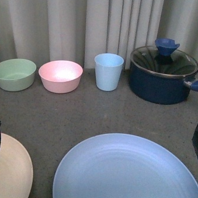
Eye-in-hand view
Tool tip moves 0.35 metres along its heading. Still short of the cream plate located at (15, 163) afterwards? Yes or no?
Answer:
no
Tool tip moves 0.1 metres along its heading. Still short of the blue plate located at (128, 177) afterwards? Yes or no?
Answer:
yes
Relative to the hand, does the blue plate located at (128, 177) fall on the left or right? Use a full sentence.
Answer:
The side of the gripper that the blue plate located at (128, 177) is on is the right.
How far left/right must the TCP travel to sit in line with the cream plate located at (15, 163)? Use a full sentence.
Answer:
To be in line with the cream plate located at (15, 163), the fingertips should slide 4.5 inches to the left.
